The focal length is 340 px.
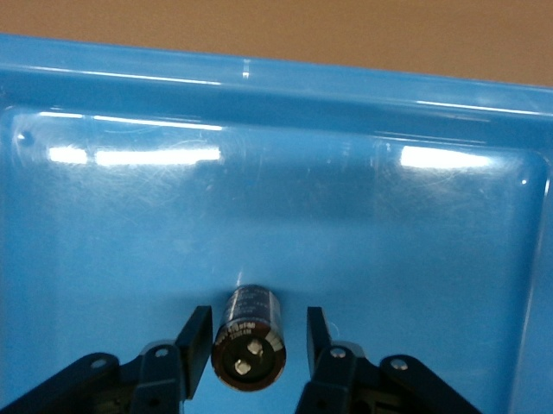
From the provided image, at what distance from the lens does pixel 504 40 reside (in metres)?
0.172

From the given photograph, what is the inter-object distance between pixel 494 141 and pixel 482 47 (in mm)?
49

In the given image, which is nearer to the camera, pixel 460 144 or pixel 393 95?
pixel 393 95

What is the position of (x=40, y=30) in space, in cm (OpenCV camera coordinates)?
(-11.5, -8.7, 16.0)

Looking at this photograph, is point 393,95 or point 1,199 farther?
point 1,199

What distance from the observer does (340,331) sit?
0.184 m

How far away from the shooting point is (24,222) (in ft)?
0.552

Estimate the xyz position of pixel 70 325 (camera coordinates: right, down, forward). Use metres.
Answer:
(-0.111, 0.061, 0.176)

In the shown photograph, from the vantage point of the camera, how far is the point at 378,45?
0.169 m

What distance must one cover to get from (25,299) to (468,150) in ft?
0.804

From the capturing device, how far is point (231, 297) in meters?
0.167

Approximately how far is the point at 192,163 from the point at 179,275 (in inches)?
2.33

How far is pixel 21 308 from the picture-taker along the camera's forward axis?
0.569ft

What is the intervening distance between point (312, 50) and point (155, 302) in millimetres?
154

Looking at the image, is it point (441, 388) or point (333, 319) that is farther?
point (333, 319)

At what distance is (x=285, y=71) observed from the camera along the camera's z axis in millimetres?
135

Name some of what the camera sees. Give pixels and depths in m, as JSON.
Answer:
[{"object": "capacitor", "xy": [249, 340], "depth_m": 0.128}, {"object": "blue tray", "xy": [364, 223], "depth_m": 0.178}]

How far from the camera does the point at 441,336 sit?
18.8 centimetres
